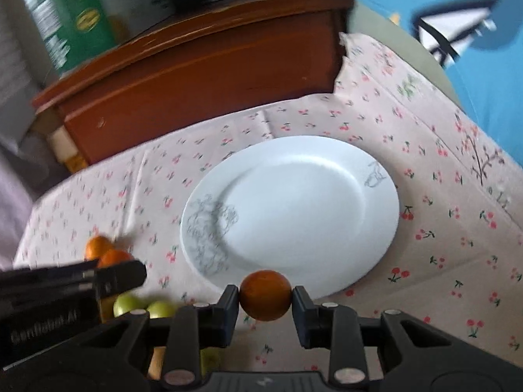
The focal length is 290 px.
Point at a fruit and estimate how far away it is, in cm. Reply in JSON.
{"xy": [264, 290], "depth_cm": 13.4}
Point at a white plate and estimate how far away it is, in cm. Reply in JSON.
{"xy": [305, 207], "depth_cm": 26.9}
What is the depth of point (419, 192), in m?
0.255
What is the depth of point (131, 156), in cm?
41.2
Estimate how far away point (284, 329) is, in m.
0.200
